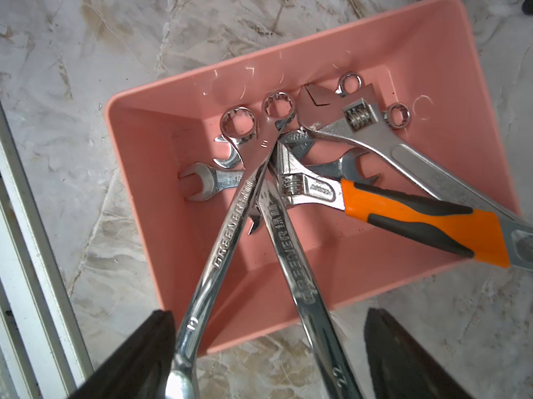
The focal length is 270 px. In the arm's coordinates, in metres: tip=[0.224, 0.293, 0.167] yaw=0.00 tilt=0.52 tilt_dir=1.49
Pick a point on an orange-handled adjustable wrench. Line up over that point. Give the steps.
Orange-handled adjustable wrench: pixel (421, 218)
Where the gripper would land: (265, 239)
Offset right in the picture ≈ 0.100 m
Offset up in the picture ≈ 0.026 m
Picture right, in the arm's axes = (cos(yaw), sin(yaw)) = (cos(0.00), sin(0.00)) = (1.000, 0.000)
Picture up, in the arm's axes = (-sin(yaw), cos(yaw)) = (0.000, 1.000)
Move = offset right × picture right + offset up × picture up = 0.100 × (1.000, 0.000) + 0.026 × (0.000, 1.000) = (0.100, 0.026) m
Target = tip + move = (0.224, 0.293) + (0.100, 0.026) = (0.324, 0.319) m
Distance to move = √(0.100² + 0.026²) = 0.103 m
Lined up to begin with (within 0.02 m)? 0.103 ≥ 0.02, so no
